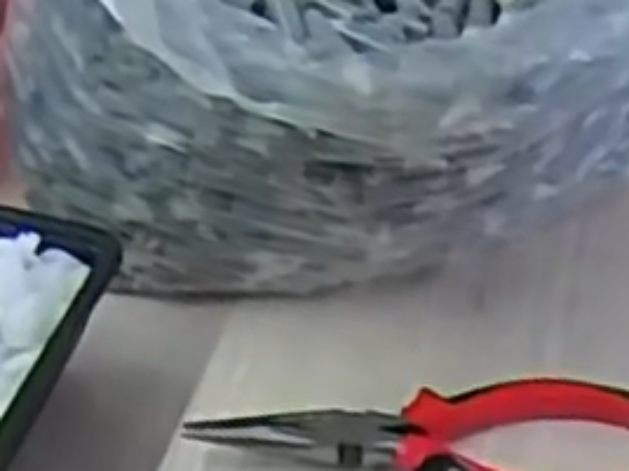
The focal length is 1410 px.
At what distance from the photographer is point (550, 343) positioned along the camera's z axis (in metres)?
0.525

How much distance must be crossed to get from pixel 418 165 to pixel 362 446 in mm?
99

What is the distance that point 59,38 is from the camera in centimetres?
51.2

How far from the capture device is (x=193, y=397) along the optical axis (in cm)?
53.3

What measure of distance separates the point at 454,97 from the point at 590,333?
13.8 cm

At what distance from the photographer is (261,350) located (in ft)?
1.767

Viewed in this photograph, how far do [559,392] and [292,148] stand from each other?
133 mm

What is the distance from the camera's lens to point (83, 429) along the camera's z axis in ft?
1.727

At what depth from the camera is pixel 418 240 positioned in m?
0.516

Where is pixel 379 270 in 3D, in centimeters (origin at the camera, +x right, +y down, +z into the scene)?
(2.4, 1.3, 53.4)

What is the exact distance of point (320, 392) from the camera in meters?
0.523

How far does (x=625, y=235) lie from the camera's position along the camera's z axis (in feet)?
1.919

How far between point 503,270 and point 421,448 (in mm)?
108

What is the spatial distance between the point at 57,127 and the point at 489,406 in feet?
0.631

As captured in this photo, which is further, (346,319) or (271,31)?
(346,319)

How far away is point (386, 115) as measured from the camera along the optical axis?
43.4 cm

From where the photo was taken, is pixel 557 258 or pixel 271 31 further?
pixel 557 258

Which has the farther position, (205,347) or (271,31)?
(205,347)

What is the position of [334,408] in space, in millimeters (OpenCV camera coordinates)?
(7, 62, 509)

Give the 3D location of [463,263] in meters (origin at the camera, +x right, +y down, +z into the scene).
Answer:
(0.059, 0.011, 0.560)

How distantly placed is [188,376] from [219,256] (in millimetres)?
47
